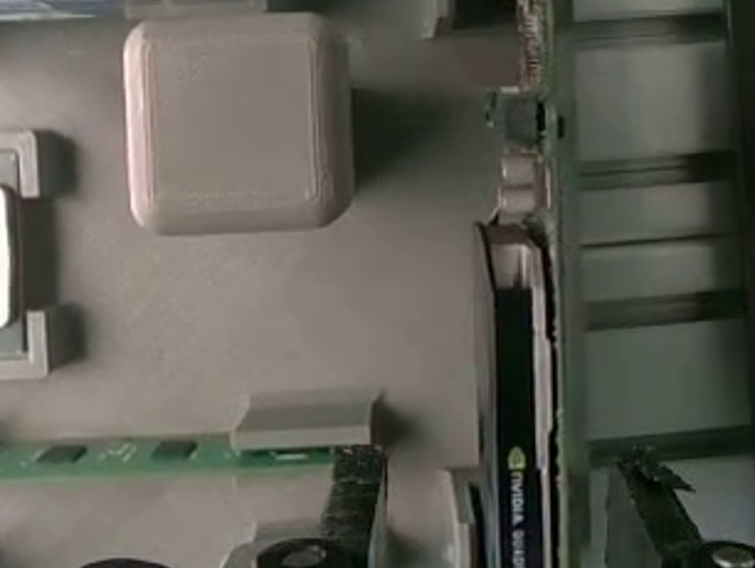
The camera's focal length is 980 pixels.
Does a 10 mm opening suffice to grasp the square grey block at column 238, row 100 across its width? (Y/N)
N
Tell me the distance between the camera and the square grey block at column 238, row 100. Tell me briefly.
128 mm or so.
